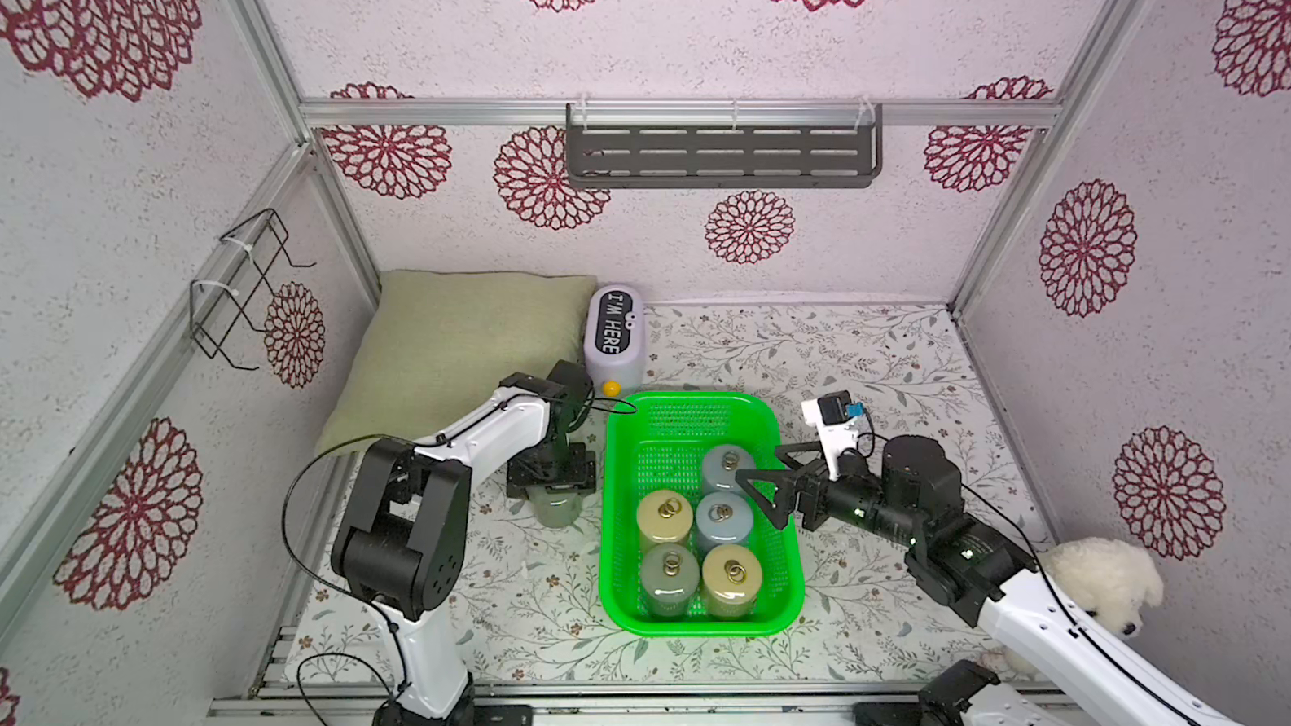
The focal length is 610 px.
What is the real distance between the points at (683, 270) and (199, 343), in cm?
80.9
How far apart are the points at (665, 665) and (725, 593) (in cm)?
13.7
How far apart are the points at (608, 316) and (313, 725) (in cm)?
71.8
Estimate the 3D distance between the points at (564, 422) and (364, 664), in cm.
36.3
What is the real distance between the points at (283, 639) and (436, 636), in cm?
43.7
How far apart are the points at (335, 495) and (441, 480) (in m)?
0.612
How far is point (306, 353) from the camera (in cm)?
100.7
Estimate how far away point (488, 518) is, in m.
0.949
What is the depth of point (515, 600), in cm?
86.8
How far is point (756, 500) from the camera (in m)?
0.689
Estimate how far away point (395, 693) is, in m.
0.625
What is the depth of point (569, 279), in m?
1.201
